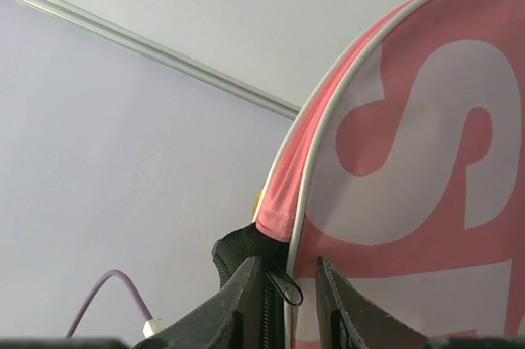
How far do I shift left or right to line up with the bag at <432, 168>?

6.4cm right

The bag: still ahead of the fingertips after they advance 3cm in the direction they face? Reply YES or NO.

YES

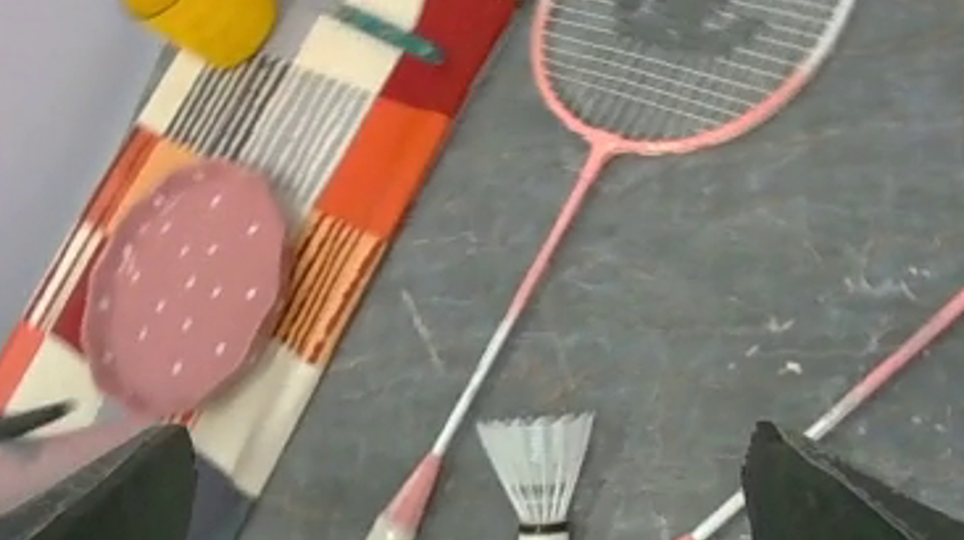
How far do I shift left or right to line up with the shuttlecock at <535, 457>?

3.1cm right

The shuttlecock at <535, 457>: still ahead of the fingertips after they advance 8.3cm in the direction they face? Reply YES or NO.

YES

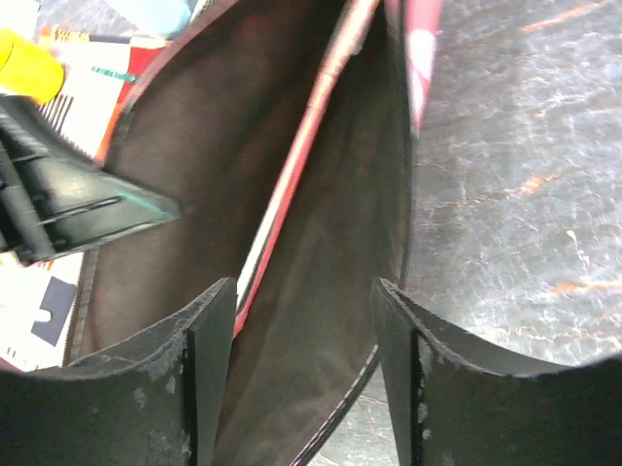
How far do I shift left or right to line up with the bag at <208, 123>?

6.8cm left

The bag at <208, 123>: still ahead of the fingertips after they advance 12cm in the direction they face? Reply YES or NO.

YES

